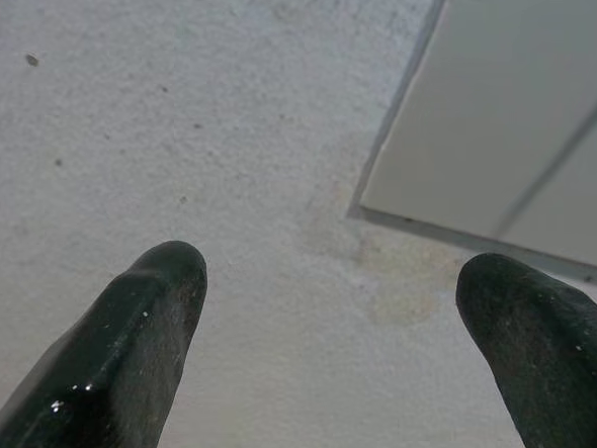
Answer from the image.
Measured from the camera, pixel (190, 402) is 220 mm away.
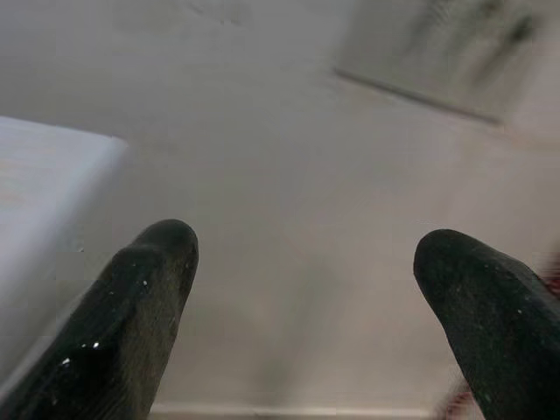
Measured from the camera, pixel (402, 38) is 511 mm away.
